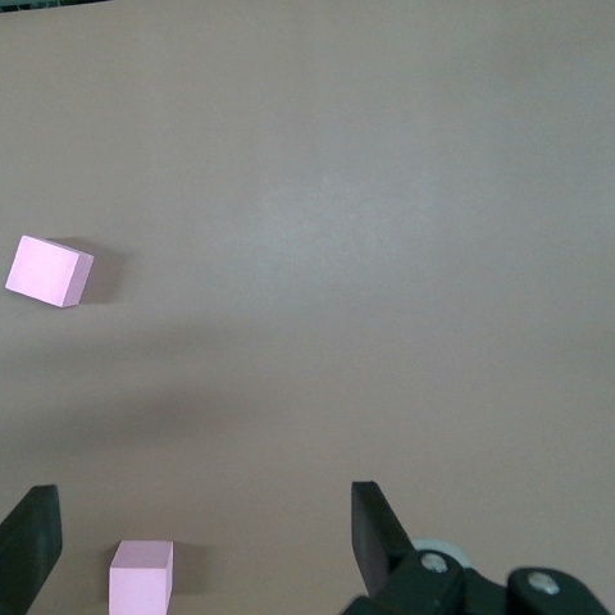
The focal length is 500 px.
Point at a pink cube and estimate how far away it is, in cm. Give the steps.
Pixel: (50, 272)
Endpoints: (15, 260), (85, 284)
Span in pixels = sqrt((85 - 15)**2 + (284 - 260)**2) = 74 px
Real span ~ 7.8 cm
Depth = focal length * real span / span in pixels = 500 * 7.8 / 74 = 52.7 cm
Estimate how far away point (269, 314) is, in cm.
57.7
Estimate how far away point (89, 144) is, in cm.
56.5
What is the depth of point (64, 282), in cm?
51.5
